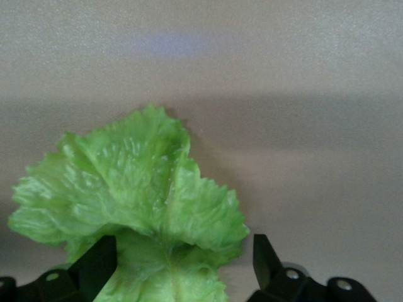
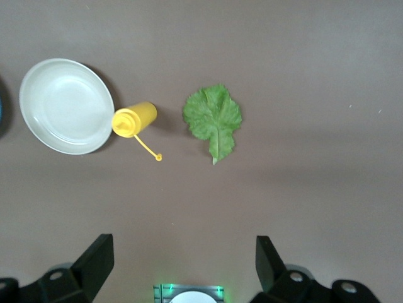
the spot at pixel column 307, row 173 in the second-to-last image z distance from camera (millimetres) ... 144
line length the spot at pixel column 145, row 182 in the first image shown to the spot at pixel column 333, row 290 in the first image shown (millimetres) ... 95
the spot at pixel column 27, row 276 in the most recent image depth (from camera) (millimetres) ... 678
